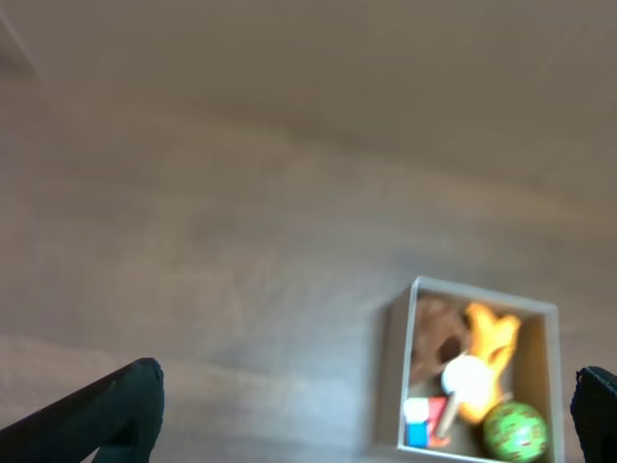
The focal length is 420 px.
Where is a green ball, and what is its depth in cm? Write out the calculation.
Location: (514, 423)
Opposite edges: (483, 432), (546, 432)
Span in the image = 546 − 483 = 63 px
Actual span ≈ 6.9 cm
Distance from the camera = focal length × actual span / span in the image = 420 × 6.9 / 63 = 46.0 cm
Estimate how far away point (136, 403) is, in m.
0.08
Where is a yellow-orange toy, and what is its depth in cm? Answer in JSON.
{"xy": [494, 332], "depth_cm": 53.8}
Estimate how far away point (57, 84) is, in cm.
60.6
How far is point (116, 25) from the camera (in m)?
0.51
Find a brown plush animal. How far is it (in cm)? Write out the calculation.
Location: (440, 329)
Opposite edges: (438, 375), (445, 300)
Span in the image = √((445 − 438)² + (375 − 300)²) = 75 px
Actual span ≈ 9.2 cm
Distance from the camera = focal length × actual span / span in the image = 420 × 9.2 / 75 = 51.5 cm
